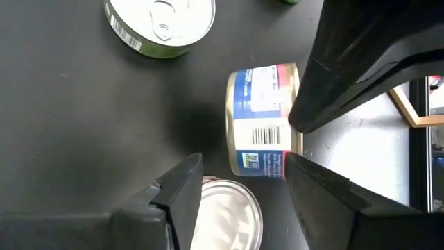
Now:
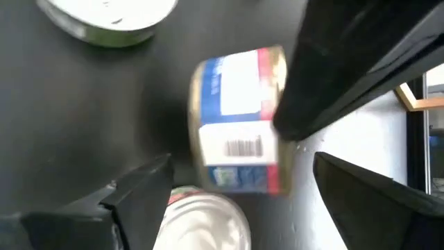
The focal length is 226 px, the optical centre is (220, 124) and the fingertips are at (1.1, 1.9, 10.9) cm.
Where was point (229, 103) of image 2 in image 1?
[257, 103]
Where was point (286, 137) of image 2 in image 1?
[299, 129]
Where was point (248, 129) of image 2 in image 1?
[270, 123]
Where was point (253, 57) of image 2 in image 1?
[274, 70]
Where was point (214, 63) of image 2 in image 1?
[245, 73]
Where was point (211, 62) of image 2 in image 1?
[242, 72]
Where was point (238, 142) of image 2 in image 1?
[263, 133]
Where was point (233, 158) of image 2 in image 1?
[257, 145]
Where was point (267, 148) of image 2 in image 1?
[283, 139]
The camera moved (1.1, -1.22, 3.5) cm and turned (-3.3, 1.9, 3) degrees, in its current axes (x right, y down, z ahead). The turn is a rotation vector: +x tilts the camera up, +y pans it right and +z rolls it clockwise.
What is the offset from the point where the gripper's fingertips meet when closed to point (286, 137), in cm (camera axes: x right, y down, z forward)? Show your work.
In image 1: (299, 129)
Lens distortion: small
Without the rotation = (299, 129) rotated by (3.3, -1.9, -3) degrees = (291, 112)
Shift in y = 112 - 137 = -25 px
Pixels from centre = 112 - 124 = -12 px
Depth = (focal length * move down - pixels from centre * move ahead) / shift = (226 * (-1.22) - (-12) * 3.5) / (-25) = (-275.72 - (-42)) / (-25) = -233.72 / (-25) = 9.3 cm
Right of the camera = (x - centre x) * depth / focal length = (286 - 220) * 9.3 / 226 = 2.7 cm
Down from the camera = (y - centre y) * depth / focal length = (137 - 124) * 9.3 / 226 = 0.5 cm
Offset = (right, down, depth) - fingertips = (2.7, 0.5, 9.3) - (1.1, 1.9, 10.9) = (1.6, -1.4, -1.6) cm
Between the fingers? maybe
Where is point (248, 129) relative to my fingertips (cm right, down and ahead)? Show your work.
In image 1: (270, 123)
Lens distortion: small
Without the rotation = (270, 123) rotated by (3.3, -1.9, -3) degrees = (262, 108)
Shift in y = 108 - 129 = -21 px
Pixels from centre = 108 - 124 = -16 px
Depth = (focal length * move down - pixels from centre * move ahead) / shift = (226 * (-1.22) - (-16) * 3.5) / (-21) = (-275.72 - (-56)) / (-21) = -219.72 / (-21) = 10.5 cm
Right of the camera = (x - centre x) * depth / focal length = (248 - 220) * 10.5 / 226 = 1.3 cm
Down from the camera = (y - centre y) * depth / focal length = (129 - 124) * 10.5 / 226 = 0.2 cm
Offset = (right, down, depth) - fingertips = (1.3, 0.2, 10.5) - (1.1, 1.9, 10.9) = (0.2, -1.7, -0.4) cm
Between the fingers? maybe
